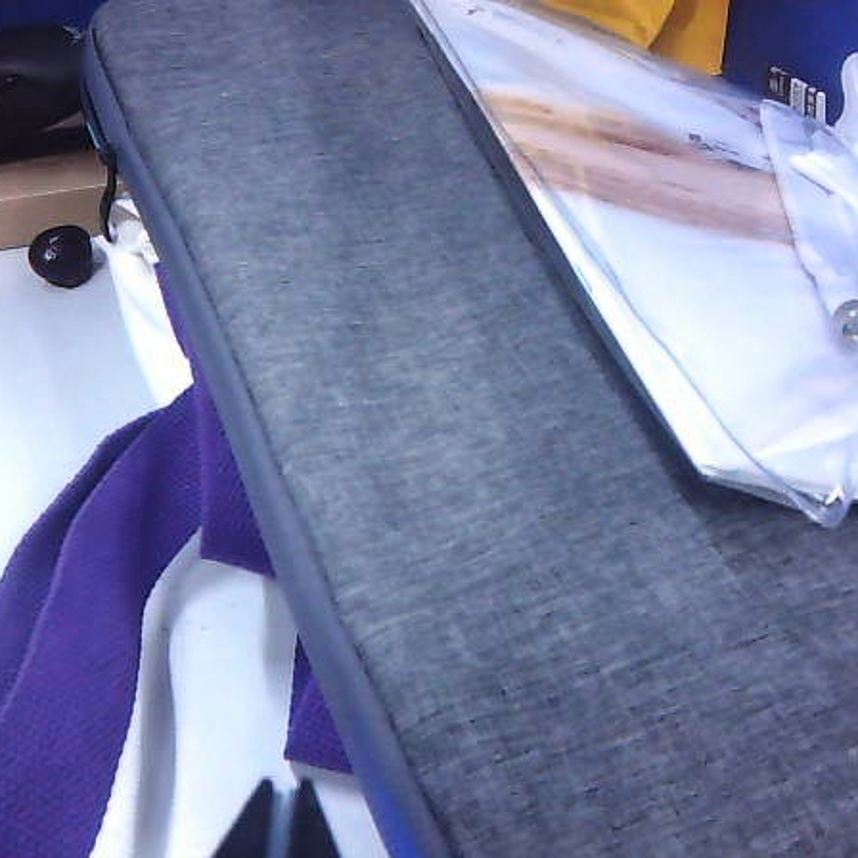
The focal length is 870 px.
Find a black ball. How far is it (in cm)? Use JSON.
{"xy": [62, 255], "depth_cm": 41.2}
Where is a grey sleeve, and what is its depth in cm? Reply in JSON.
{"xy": [510, 477], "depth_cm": 18.2}
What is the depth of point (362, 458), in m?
0.190
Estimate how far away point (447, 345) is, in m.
0.217
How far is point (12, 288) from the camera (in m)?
0.428
